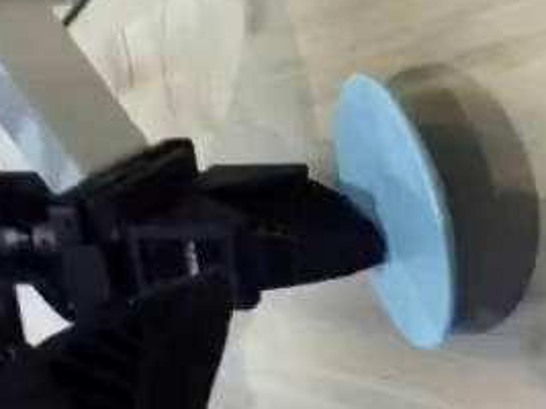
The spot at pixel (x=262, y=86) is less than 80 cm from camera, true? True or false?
true
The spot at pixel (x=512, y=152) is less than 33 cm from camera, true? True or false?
true
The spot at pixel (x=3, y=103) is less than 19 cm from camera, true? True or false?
false
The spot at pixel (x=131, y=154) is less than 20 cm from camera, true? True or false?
false
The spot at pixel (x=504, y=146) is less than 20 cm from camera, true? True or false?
false
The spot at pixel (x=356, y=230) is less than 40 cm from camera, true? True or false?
true
